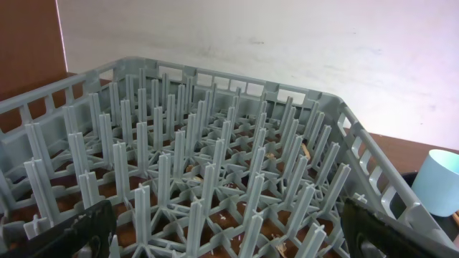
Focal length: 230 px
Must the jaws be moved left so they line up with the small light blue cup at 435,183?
Nope.

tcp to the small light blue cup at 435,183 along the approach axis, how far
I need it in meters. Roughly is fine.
0.20

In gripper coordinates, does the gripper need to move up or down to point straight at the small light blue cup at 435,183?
down

